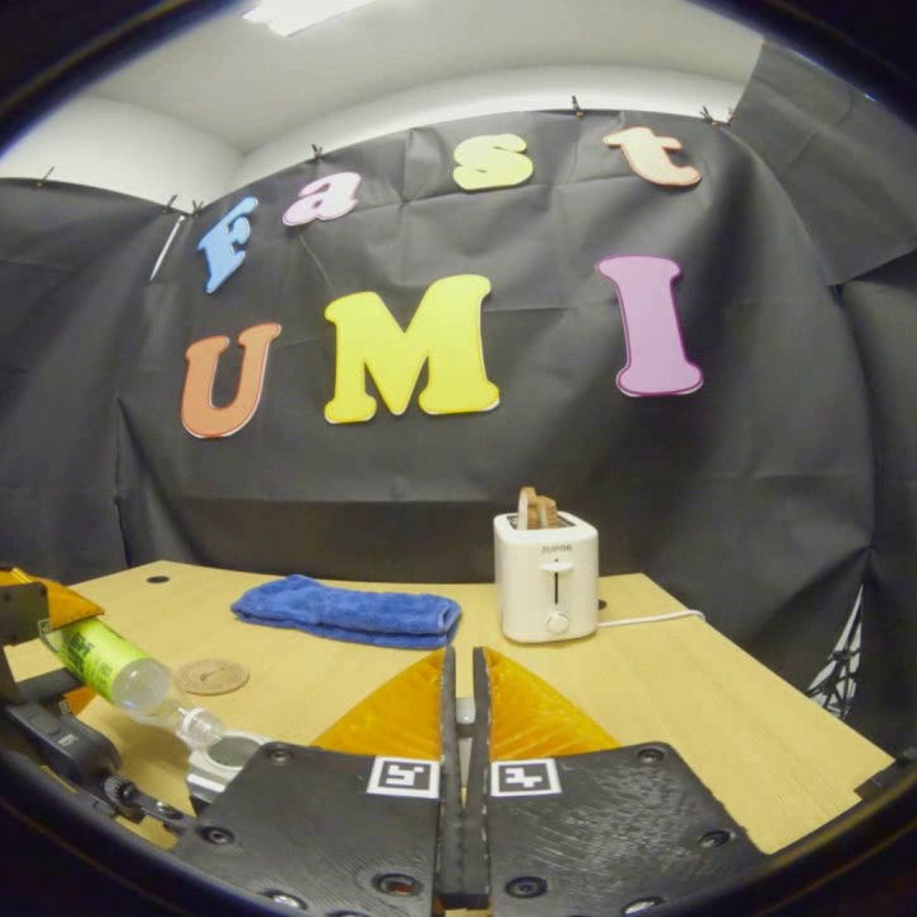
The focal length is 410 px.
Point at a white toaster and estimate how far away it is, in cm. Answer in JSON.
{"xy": [544, 555], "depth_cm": 47.3}
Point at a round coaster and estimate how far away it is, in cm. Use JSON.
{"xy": [209, 676], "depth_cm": 34.1}
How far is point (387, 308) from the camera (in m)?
0.795
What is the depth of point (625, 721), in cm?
28.4
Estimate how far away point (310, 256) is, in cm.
85.8
